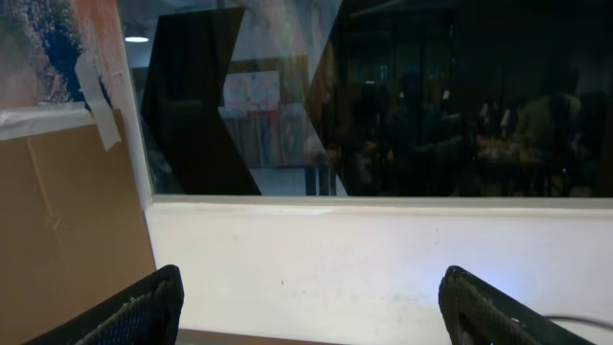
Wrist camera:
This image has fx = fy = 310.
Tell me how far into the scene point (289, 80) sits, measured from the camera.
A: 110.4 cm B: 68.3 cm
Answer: B
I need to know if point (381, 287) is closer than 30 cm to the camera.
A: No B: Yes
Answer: A
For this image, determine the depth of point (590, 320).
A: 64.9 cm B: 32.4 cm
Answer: A
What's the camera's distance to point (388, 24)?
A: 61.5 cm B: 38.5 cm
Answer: A
